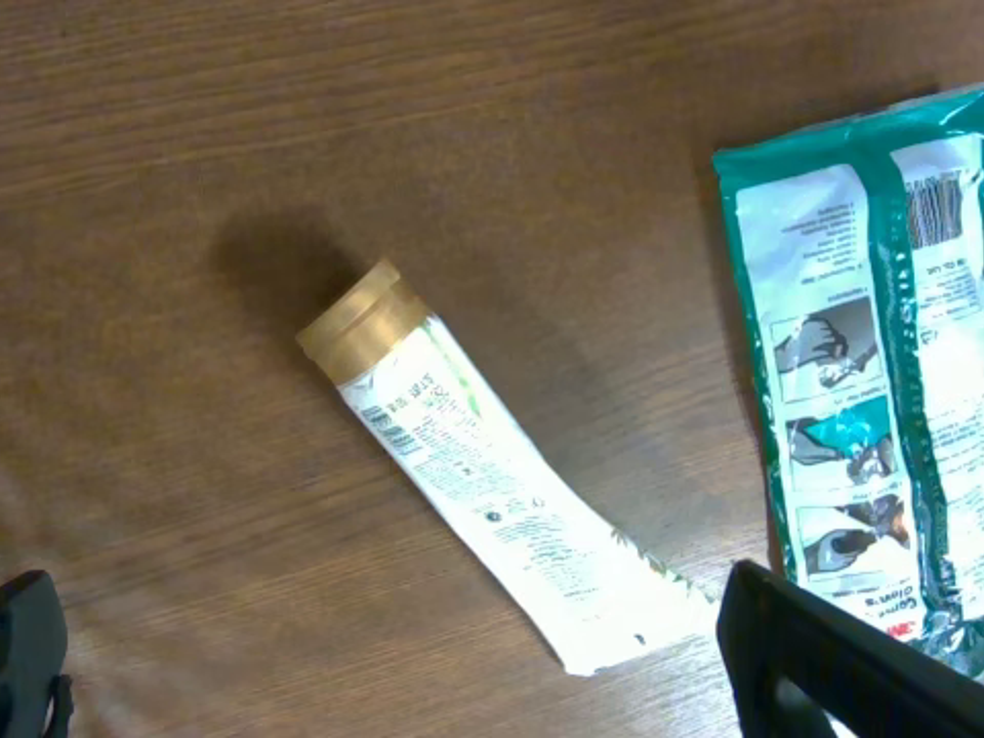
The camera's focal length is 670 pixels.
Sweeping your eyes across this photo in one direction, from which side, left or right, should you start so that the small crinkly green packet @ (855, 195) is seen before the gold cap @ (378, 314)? right
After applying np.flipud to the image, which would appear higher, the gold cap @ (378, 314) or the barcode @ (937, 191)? the gold cap
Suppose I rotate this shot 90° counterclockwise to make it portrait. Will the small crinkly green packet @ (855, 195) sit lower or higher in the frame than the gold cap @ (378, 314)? higher
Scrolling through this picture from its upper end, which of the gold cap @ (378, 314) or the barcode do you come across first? the barcode
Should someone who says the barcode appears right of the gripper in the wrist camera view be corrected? no
